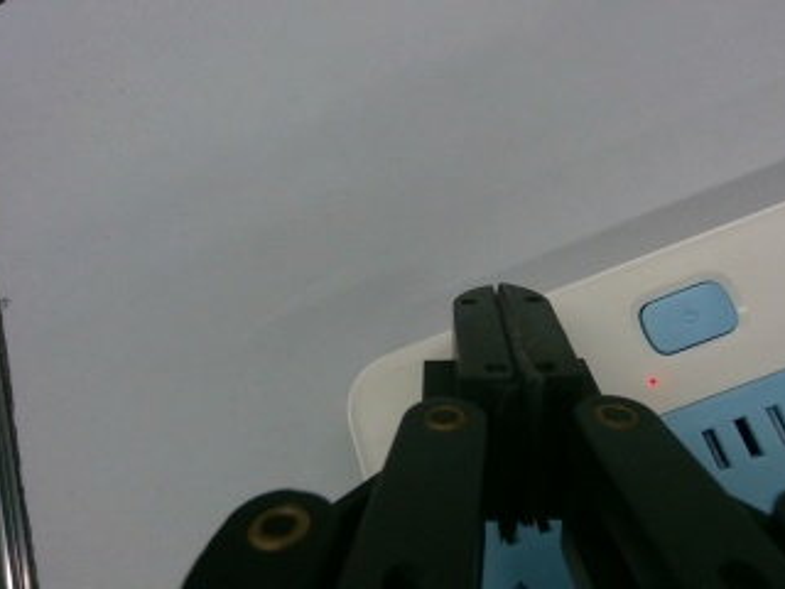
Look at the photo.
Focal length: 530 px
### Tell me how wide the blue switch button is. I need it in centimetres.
1.2

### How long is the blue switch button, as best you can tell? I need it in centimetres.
1.8

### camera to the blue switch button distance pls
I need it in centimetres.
10.7

